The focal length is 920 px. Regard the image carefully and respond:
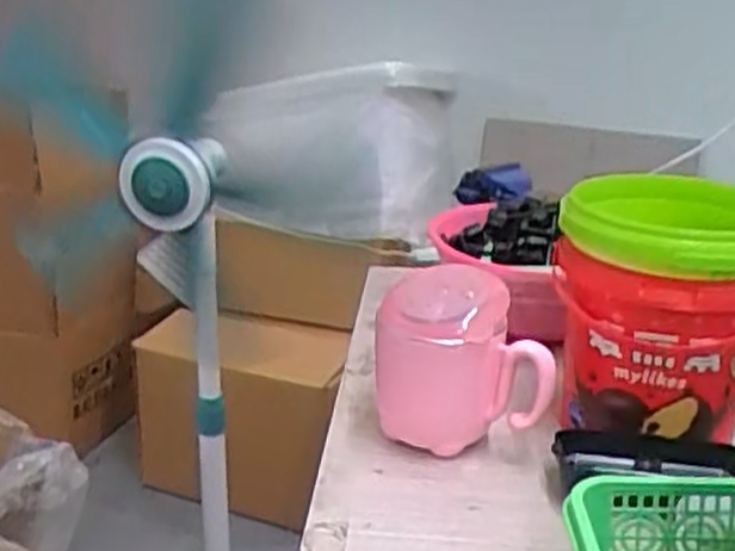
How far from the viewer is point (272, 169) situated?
1.944 metres

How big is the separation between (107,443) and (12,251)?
0.517m

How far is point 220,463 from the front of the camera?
1273mm

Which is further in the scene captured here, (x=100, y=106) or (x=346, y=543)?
(x=100, y=106)

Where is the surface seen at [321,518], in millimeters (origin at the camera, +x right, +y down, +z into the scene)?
(-25, 133, 502)

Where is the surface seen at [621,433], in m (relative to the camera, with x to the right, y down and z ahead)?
(0.151, 0.094, 0.547)

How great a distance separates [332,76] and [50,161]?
0.528 meters

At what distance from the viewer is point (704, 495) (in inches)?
17.05

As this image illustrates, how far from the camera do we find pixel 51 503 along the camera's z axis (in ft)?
3.537

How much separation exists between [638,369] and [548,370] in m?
0.052

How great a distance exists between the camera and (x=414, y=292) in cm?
55.0

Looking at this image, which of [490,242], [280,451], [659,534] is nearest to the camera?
[659,534]

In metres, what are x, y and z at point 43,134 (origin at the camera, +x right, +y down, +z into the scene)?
(-0.580, -0.253, 1.647)

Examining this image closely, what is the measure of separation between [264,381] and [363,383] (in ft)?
3.350

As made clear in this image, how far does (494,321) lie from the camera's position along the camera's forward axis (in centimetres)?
53.7

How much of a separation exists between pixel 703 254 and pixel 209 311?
838 mm

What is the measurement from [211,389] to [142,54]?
0.439 meters

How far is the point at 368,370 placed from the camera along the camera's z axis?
0.674 metres

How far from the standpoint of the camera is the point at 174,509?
1.785 meters

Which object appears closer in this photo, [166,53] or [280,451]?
[166,53]

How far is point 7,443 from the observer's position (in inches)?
44.54

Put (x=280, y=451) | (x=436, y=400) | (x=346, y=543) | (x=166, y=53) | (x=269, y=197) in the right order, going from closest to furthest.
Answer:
(x=346, y=543), (x=436, y=400), (x=166, y=53), (x=280, y=451), (x=269, y=197)

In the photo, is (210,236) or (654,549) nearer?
(654,549)
